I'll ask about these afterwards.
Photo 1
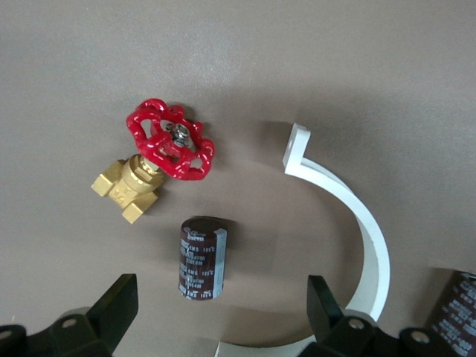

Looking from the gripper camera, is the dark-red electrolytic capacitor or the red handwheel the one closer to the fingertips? The dark-red electrolytic capacitor.
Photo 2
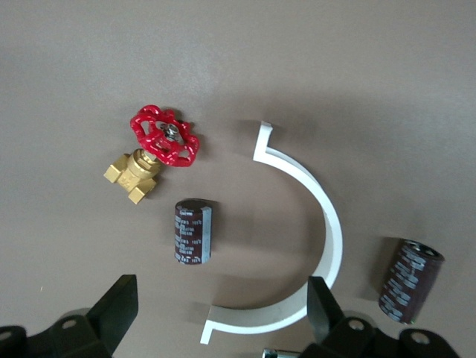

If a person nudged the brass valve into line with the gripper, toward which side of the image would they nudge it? Right.
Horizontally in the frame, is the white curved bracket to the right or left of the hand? Right.
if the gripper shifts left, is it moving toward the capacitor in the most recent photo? Yes.
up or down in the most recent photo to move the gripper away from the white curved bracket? Up.
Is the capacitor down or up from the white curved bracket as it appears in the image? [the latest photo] Up.
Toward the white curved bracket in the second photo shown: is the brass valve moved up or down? Down.
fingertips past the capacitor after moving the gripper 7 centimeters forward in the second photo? Yes.
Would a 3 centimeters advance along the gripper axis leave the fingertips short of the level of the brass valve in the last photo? Yes.
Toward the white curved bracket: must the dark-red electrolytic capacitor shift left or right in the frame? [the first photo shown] Right.
